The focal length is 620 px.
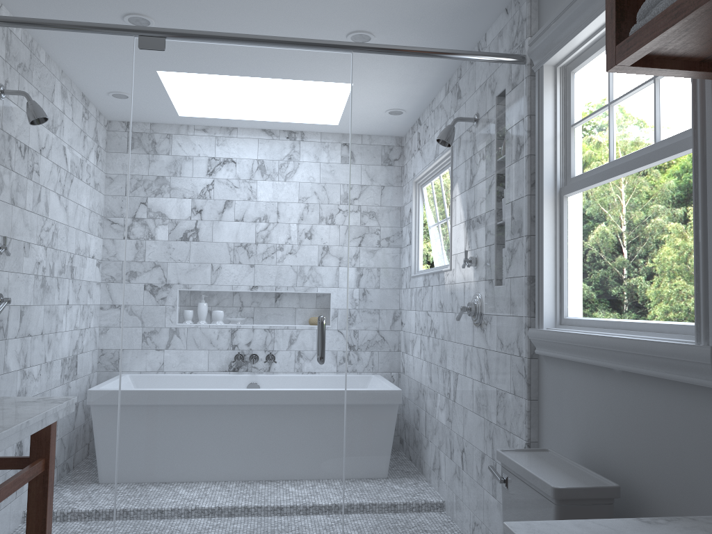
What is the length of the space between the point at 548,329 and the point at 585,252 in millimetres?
11598

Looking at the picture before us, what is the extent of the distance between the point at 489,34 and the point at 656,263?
10828mm

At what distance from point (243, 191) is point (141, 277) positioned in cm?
147

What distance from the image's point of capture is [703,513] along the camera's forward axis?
148 cm

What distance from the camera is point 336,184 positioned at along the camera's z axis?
7.27m

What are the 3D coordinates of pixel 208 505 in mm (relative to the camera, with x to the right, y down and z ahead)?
(-1103, 1792, 4626)

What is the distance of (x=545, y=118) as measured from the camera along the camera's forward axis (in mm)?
2373

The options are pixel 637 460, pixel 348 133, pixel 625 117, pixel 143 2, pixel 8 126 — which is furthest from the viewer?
pixel 625 117

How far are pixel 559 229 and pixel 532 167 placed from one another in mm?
291

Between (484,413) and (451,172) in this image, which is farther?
(451,172)

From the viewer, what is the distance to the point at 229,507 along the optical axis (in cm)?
463

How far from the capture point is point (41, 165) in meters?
5.89

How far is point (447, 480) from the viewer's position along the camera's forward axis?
5.24 metres

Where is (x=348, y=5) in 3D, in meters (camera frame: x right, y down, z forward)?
(-0.04, -1.17, 2.76)

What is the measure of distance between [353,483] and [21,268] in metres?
3.38

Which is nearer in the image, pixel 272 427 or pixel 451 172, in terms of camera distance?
pixel 272 427

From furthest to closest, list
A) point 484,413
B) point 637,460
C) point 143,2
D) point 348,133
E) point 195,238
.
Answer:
point 348,133 > point 195,238 > point 484,413 > point 143,2 > point 637,460

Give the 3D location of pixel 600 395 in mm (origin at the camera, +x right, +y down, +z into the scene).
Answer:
(776, 407, 1958)

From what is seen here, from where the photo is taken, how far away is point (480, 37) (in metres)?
3.07

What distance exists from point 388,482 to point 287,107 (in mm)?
4439

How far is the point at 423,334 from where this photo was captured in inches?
241

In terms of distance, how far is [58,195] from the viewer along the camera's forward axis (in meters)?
5.98

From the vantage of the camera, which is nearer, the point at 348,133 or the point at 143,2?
the point at 143,2
